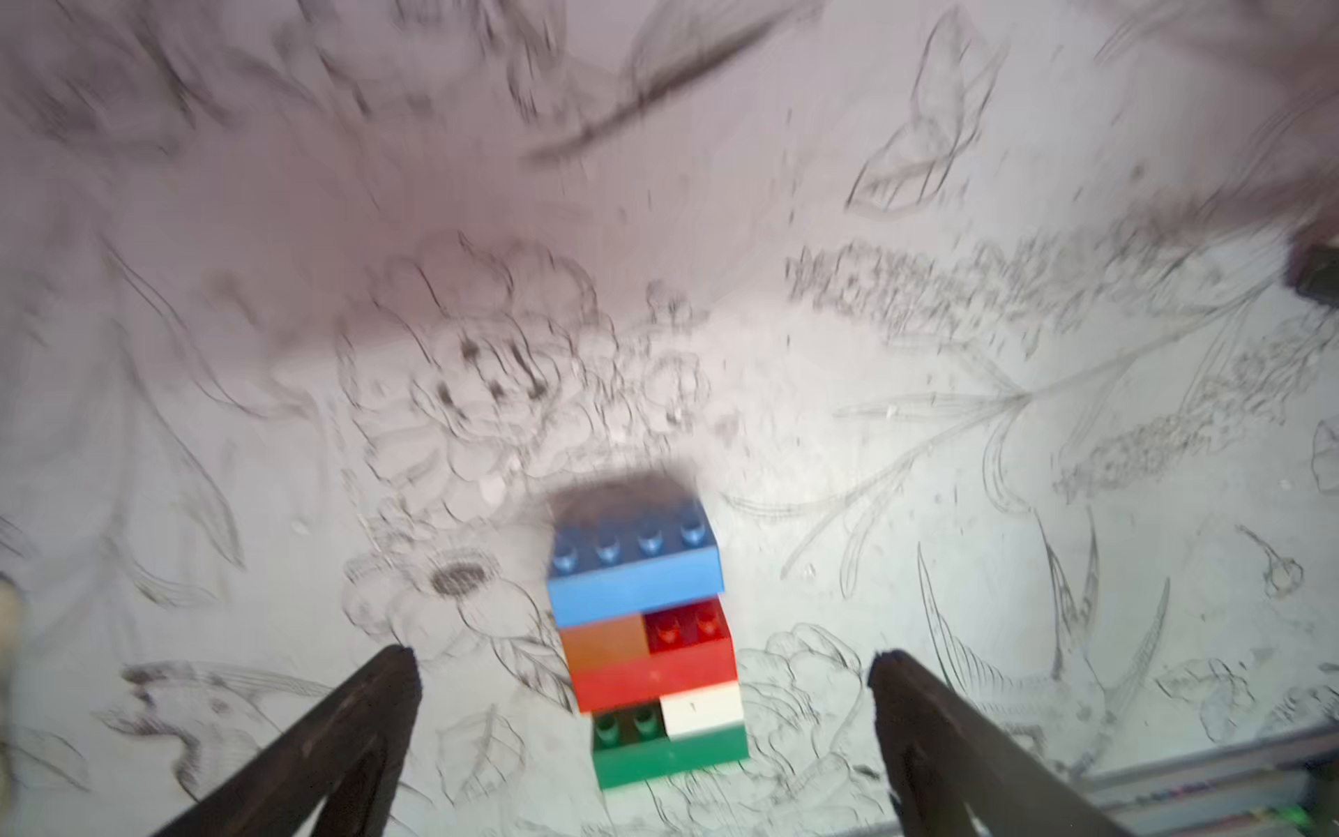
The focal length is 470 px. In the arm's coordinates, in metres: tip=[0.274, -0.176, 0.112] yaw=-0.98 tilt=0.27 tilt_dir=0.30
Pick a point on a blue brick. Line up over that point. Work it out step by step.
Blue brick: pixel (639, 565)
Going straight down, the gripper lands at: (629, 484)
Offset right in the picture ≈ 0.002 m
Offset up in the picture ≈ -0.017 m
Picture right, in the arm's axes = (cos(yaw), sin(yaw)) = (cos(-0.98), sin(-0.98)) = (0.557, -0.830)
Picture up, in the arm's axes = (-sin(yaw), cos(yaw)) = (0.830, 0.557)
Move = offset right × picture right + offset up × picture up = 0.002 × (0.557, -0.830) + (-0.017) × (0.830, 0.557) = (-0.013, -0.011) m
Goal = tip + move = (0.274, -0.176) + (-0.013, -0.011) = (0.261, -0.187) m
Distance to move = √((-0.013)² + (-0.011)²) = 0.017 m
Already lined up (within 0.02 m)? 0.017 < 0.02, so yes
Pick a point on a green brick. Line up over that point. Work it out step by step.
Green brick: pixel (634, 754)
Going straight down, the gripper lands at: (629, 484)
Offset right in the picture ≈ 0.000 m
Offset up in the picture ≈ -0.097 m
Picture right, in the arm's axes = (cos(yaw), sin(yaw)) = (cos(-0.98), sin(-0.98)) = (0.557, -0.830)
Picture up, in the arm's axes = (-sin(yaw), cos(yaw)) = (0.830, 0.557)
Move = offset right × picture right + offset up × picture up = 0.000 × (0.557, -0.830) + (-0.097) × (0.830, 0.557) = (-0.081, -0.054) m
Goal = tip + move = (0.274, -0.176) + (-0.081, -0.054) = (0.193, -0.230) m
Distance to move = √((-0.081)² + (-0.054)²) = 0.097 m
Already lined up (within 0.02 m)? 0.097 ≥ 0.02, so no
